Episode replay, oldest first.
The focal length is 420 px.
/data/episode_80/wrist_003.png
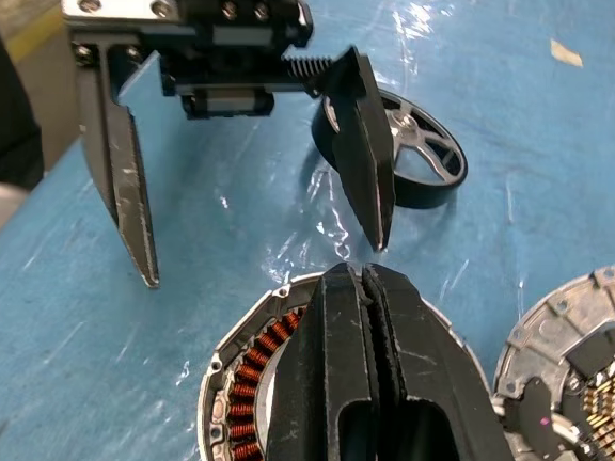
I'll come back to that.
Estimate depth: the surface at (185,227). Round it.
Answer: About 8 inches.
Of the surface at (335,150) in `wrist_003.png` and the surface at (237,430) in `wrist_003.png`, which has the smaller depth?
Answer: The surface at (237,430) in `wrist_003.png`.
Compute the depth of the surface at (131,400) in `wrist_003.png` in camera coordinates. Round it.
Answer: About 6 inches.
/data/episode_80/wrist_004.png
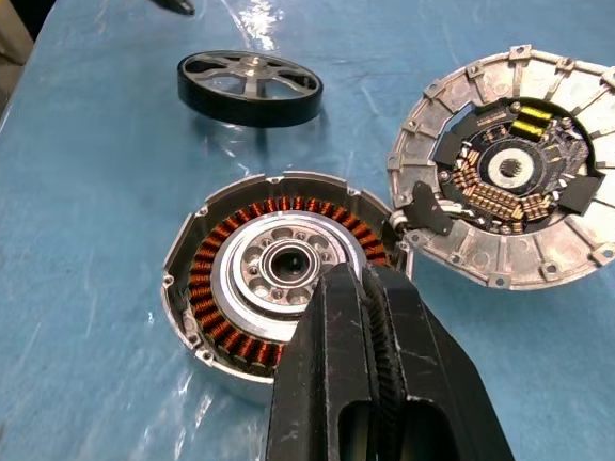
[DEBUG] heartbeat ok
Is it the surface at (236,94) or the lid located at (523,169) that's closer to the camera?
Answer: The lid located at (523,169).
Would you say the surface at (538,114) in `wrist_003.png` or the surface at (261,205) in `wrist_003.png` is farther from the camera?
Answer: The surface at (538,114) in `wrist_003.png`.
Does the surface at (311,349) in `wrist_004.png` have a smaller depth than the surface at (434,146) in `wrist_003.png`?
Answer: Yes.
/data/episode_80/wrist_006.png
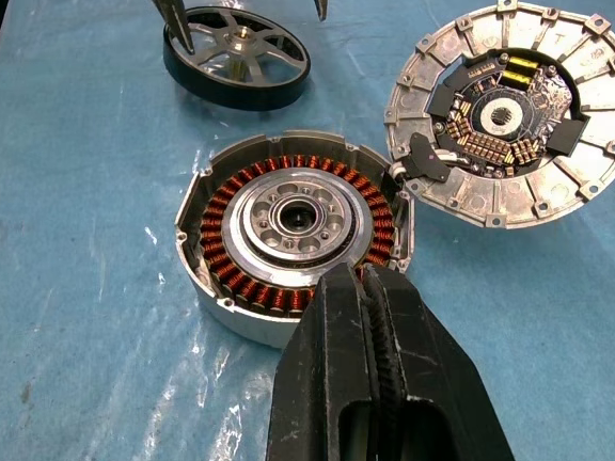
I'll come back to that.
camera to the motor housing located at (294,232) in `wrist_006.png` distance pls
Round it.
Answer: About 6 inches.
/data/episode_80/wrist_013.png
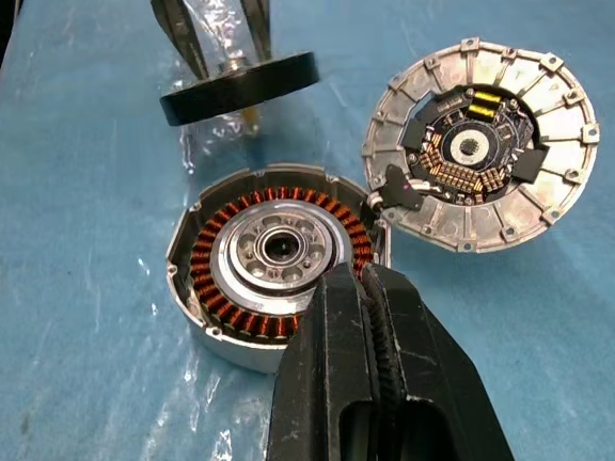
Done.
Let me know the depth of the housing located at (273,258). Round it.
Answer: About 7 inches.
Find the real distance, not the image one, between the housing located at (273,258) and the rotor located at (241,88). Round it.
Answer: About 3 inches.
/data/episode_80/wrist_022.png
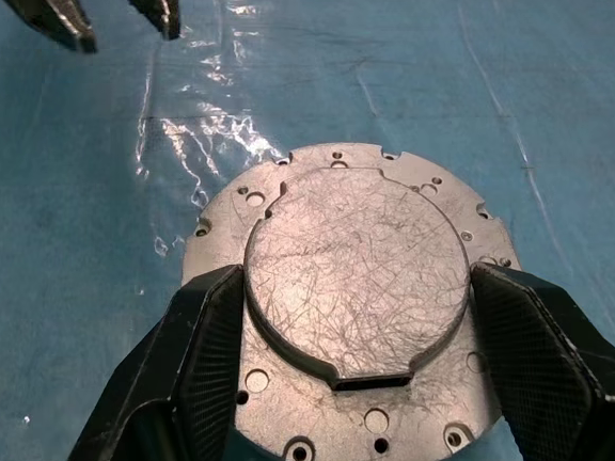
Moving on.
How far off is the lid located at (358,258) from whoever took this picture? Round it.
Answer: About 4 inches.
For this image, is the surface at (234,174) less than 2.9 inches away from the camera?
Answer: No.
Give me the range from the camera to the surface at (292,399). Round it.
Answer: About 3 inches.
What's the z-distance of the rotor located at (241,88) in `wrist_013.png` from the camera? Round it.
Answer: About 7 inches.
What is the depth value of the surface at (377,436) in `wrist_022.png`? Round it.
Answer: About 3 inches.
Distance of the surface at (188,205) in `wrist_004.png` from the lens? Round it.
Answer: About 9 inches.
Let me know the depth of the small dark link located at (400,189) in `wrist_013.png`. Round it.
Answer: About 7 inches.
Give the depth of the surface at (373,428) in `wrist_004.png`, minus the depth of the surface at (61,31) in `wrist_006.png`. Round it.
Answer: -10 inches.
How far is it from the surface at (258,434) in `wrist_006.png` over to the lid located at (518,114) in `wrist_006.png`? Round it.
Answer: About 6 inches.
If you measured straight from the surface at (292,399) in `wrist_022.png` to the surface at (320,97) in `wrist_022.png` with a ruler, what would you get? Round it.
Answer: About 6 inches.
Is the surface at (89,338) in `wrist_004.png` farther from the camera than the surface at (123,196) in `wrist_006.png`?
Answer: No.
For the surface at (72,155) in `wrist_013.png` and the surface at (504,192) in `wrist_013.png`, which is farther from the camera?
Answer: The surface at (72,155) in `wrist_013.png`.
